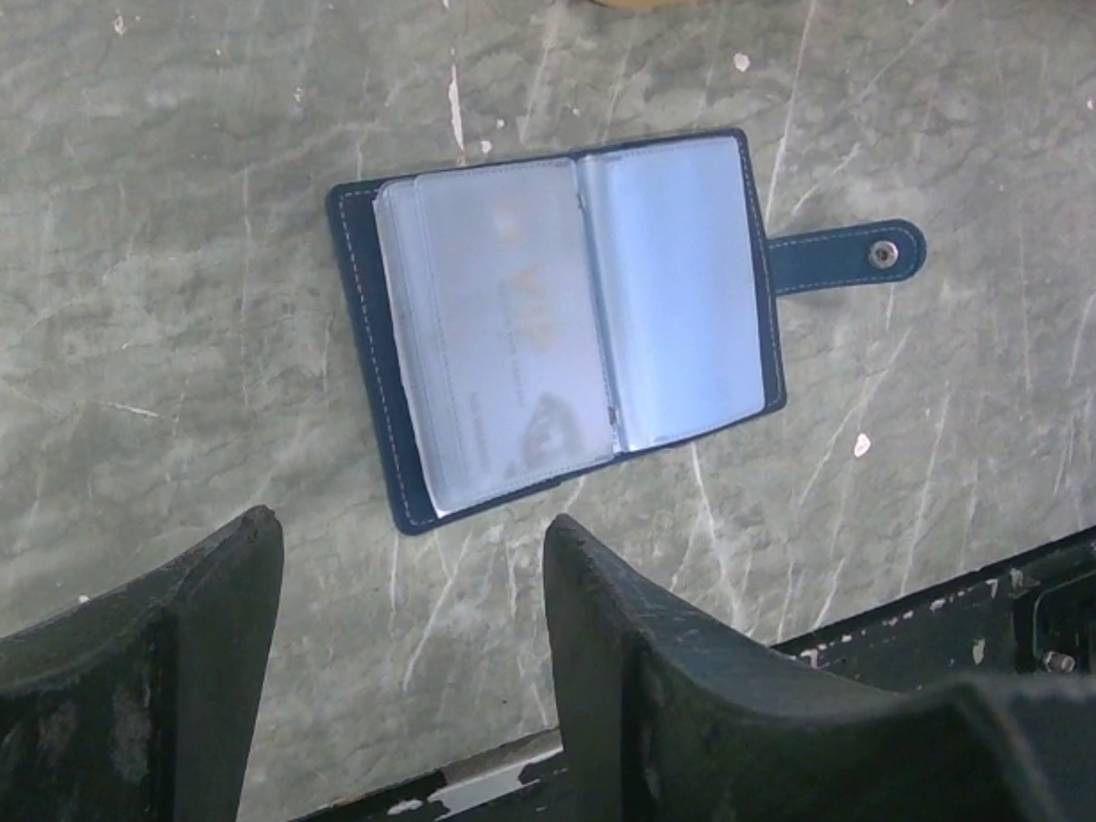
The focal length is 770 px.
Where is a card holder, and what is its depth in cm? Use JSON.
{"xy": [569, 281], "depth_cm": 24.0}
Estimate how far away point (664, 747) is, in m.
0.069
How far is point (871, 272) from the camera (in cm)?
27.4
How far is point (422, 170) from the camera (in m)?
0.230
